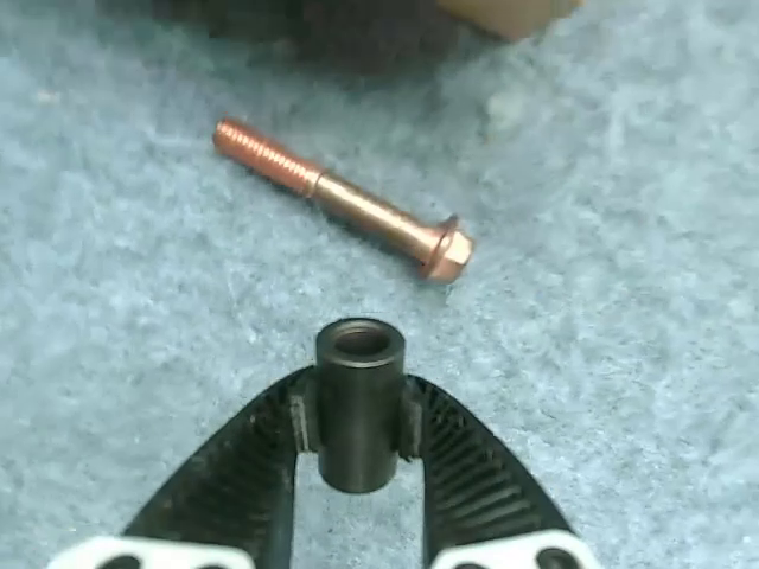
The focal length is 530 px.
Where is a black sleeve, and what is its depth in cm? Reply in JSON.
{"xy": [361, 408], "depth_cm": 10.9}
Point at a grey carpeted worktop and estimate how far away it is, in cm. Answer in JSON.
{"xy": [617, 357], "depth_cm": 16.6}
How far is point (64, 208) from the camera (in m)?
0.152
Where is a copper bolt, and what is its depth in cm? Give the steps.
Location: (344, 202)
Endpoints: (227, 117), (466, 263)
Size in the image = sqrt((466 - 227)**2 + (263 - 117)**2) = 280 px
Actual size ~ 7.4 cm
Depth = focal length * actual size / size in the image = 530 * 7.4 / 280 = 14.0 cm
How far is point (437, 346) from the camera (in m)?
0.166
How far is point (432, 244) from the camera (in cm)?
14.4
